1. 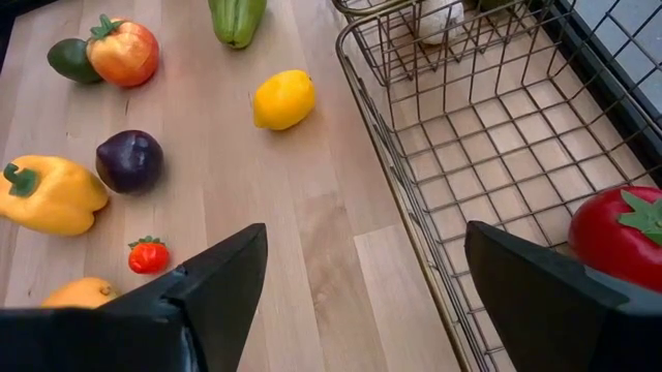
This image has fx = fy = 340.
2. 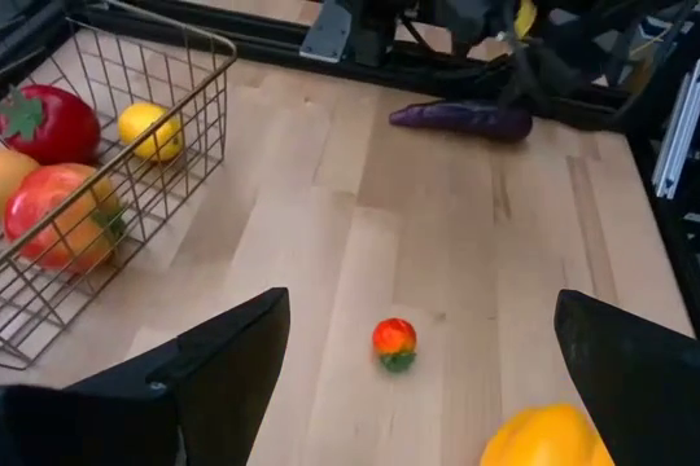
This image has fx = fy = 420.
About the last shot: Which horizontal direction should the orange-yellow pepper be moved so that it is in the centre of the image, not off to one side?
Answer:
Left
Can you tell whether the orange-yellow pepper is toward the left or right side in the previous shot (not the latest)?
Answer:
Left
